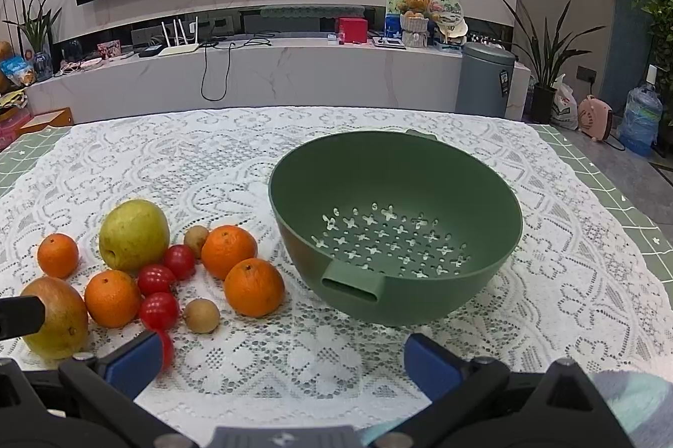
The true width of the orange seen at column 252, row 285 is 4.3 centimetres.
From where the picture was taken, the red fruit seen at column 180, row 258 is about 30.7 centimetres away.
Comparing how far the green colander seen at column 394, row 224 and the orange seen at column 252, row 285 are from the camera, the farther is the green colander.
